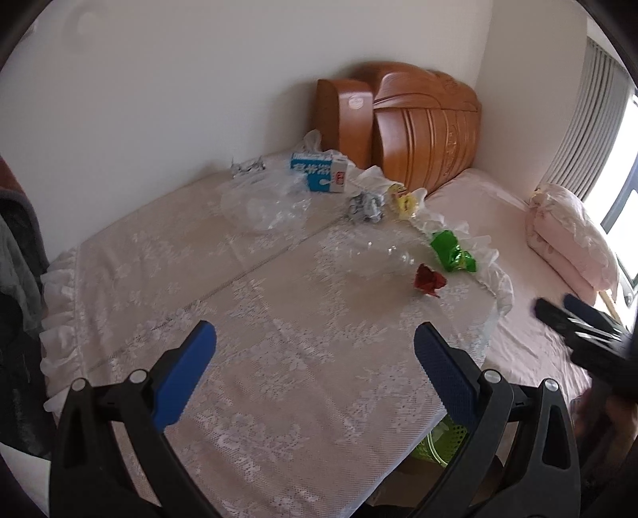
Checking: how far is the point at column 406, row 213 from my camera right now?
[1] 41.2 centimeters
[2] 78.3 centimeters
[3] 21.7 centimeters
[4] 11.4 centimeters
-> 1
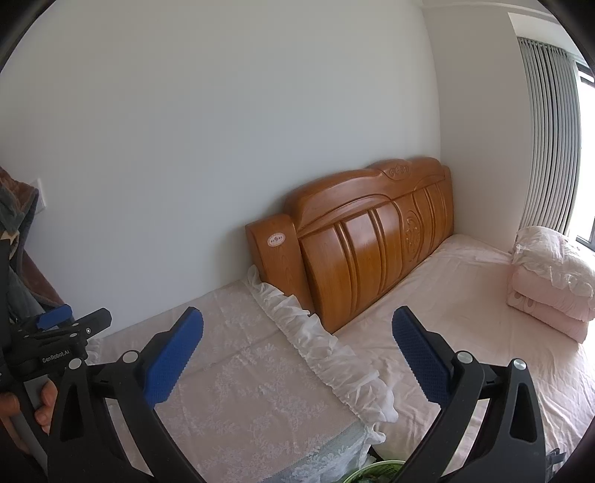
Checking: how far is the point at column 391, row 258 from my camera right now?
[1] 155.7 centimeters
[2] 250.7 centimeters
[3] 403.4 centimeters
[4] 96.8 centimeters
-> 4
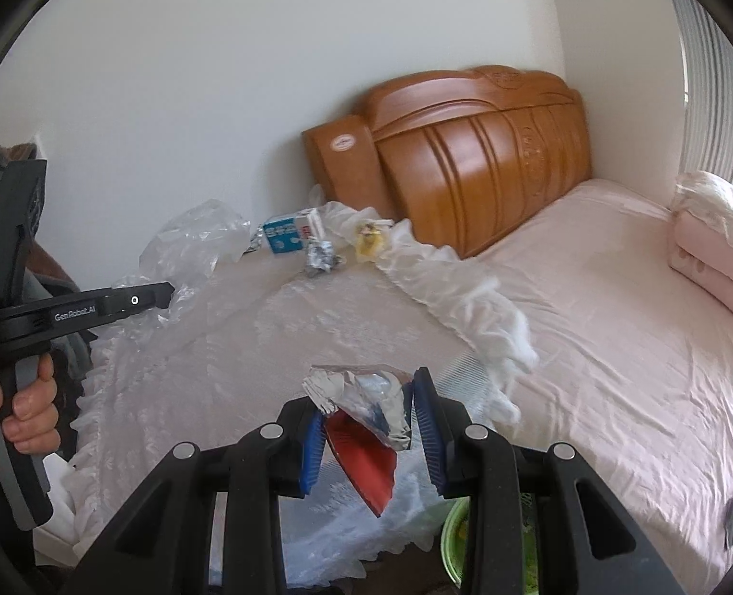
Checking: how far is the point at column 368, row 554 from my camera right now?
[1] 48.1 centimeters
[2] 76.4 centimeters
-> 1
